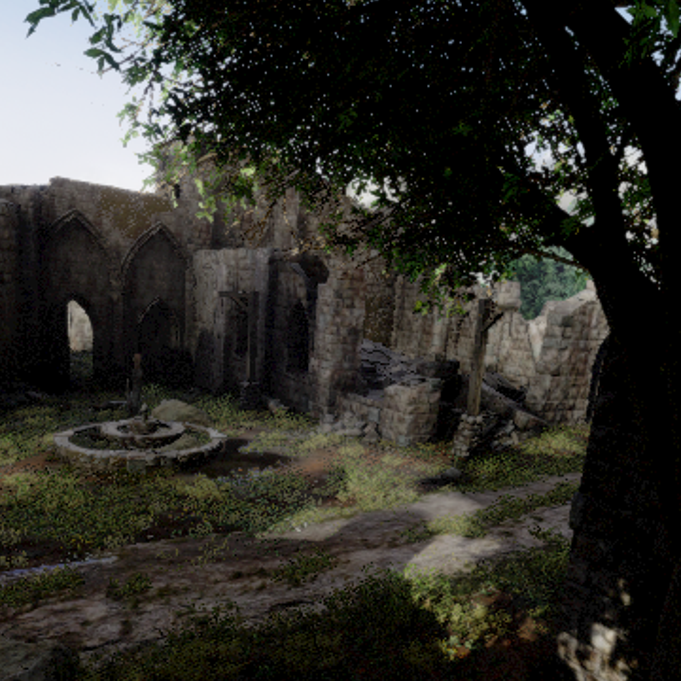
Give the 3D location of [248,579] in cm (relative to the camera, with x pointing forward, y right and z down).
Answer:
(988, -149, 394)

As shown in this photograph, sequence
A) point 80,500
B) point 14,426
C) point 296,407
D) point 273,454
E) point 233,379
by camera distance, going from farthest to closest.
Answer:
point 233,379 > point 296,407 > point 14,426 > point 273,454 > point 80,500

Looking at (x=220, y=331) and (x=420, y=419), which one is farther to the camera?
(x=220, y=331)

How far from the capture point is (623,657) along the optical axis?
6.17m

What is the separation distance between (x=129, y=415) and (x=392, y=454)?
385 inches

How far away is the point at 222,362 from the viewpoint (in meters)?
31.1

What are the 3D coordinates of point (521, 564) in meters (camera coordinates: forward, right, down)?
(10.52, 3.34, 4.15)

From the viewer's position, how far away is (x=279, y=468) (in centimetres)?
1615

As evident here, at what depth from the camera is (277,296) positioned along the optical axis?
26804mm

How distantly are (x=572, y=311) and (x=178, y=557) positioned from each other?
57.5 feet

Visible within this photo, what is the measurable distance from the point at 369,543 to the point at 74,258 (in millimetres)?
25692

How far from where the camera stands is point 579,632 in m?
6.70

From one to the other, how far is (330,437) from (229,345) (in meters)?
13.3

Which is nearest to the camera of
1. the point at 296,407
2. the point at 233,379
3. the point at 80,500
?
the point at 80,500

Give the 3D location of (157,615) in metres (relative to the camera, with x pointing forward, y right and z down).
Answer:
(8.75, -2.60, 3.97)

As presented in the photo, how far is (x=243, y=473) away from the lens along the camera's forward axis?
15583 millimetres

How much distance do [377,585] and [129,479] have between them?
766cm

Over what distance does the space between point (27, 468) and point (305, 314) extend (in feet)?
41.5

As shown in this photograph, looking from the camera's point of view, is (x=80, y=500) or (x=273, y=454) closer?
(x=80, y=500)

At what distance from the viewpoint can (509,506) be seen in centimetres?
1356

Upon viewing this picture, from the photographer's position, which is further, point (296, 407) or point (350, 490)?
point (296, 407)

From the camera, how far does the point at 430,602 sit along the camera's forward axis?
28.7 feet

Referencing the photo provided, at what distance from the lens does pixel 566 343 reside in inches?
892
